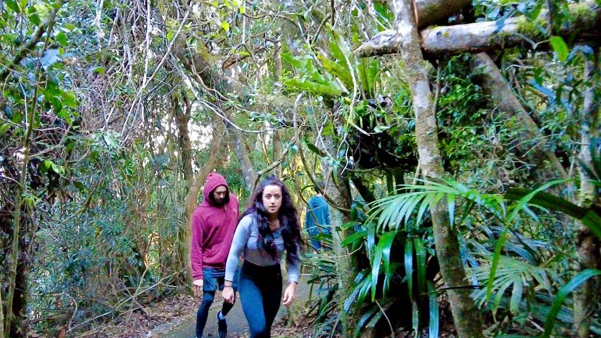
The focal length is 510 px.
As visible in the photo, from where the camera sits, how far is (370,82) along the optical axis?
4251mm

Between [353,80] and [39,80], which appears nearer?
[39,80]

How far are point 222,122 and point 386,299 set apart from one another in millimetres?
4425

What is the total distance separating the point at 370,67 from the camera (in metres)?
4.25

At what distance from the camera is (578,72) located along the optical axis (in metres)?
2.88

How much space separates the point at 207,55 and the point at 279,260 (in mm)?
4313

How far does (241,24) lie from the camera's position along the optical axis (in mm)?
6703

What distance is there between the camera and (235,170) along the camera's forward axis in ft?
32.0

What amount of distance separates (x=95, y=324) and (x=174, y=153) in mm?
2922

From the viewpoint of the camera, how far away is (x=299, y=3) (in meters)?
5.24

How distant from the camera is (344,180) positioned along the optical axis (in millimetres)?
4576

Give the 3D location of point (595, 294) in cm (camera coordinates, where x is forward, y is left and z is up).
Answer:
(237, -133, -57)

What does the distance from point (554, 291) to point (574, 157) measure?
39.0 inches

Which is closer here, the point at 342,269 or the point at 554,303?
the point at 554,303

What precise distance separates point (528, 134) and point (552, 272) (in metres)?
0.96

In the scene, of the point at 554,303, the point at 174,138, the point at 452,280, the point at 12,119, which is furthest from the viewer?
the point at 174,138

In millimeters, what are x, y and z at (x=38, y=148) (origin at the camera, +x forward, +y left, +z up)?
(4367, 2294, 177)

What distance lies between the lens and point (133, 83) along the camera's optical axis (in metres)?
6.48

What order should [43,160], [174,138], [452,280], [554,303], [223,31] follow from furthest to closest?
[174,138]
[223,31]
[43,160]
[452,280]
[554,303]

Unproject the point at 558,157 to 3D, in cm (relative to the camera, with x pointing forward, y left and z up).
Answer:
(358, -177, 8)

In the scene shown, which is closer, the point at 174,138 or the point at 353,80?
the point at 353,80

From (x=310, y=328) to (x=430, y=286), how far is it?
167 centimetres

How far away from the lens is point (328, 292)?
5316 mm
